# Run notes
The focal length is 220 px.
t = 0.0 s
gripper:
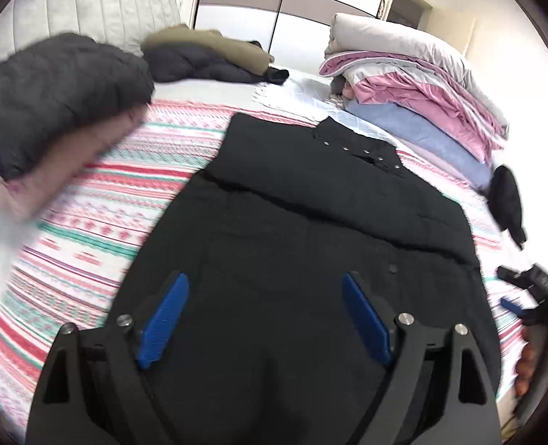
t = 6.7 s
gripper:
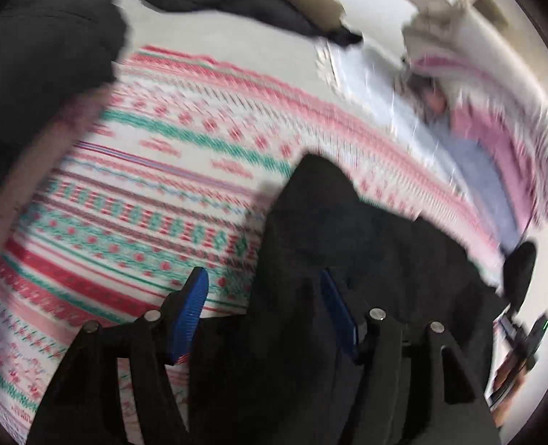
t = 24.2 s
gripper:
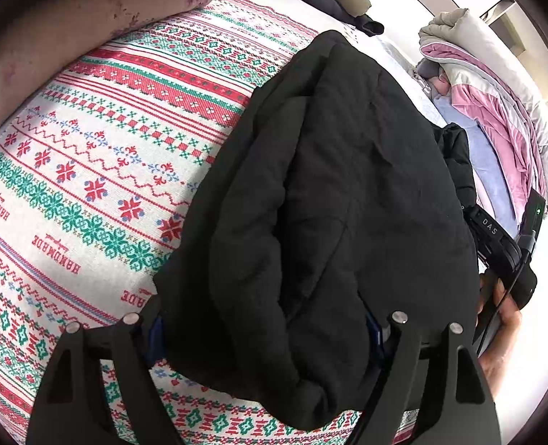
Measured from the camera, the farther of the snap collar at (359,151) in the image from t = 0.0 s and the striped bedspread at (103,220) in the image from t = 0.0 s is the snap collar.
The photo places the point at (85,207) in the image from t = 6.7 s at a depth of 0.12 meters.
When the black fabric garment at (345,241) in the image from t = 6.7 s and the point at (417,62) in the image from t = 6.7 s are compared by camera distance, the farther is the point at (417,62) in the image from t = 6.7 s.
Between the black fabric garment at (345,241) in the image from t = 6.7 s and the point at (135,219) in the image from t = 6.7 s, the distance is 0.17 meters.
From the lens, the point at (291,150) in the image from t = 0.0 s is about 0.40 meters away.
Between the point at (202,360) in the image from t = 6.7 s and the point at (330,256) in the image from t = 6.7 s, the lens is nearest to the point at (202,360) in the image from t = 6.7 s.
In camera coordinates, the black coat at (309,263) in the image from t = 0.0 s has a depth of 0.26 meters.
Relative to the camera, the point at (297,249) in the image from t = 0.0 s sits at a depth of 0.27 meters.
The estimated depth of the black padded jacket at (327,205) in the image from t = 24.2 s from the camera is 0.11 meters.
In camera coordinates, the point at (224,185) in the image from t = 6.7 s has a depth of 0.18 meters.
